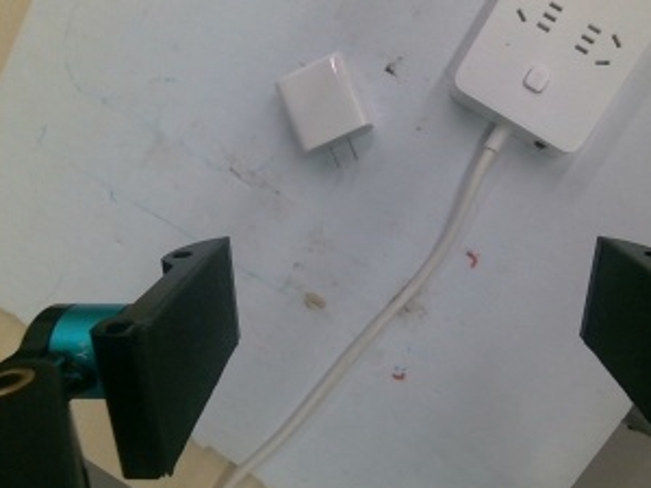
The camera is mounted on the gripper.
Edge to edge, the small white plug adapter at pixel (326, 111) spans 4.3 cm.
